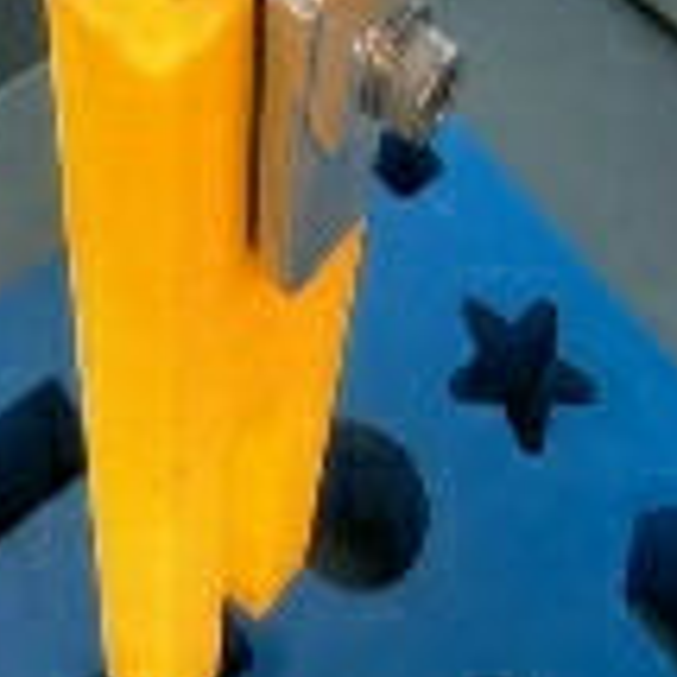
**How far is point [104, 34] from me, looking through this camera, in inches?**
Point [104, 34] lies at roughly 4.5 in from the camera.

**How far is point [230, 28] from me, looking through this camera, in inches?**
Point [230, 28] lies at roughly 4.6 in from the camera.

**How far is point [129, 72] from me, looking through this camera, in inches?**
Point [129, 72] lies at roughly 4.5 in from the camera.

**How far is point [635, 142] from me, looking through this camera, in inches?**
Point [635, 142] lies at roughly 17.3 in from the camera.

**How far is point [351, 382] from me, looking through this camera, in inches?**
Point [351, 382] lies at roughly 12.0 in from the camera.

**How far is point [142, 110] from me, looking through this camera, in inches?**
Point [142, 110] lies at roughly 4.6 in from the camera.

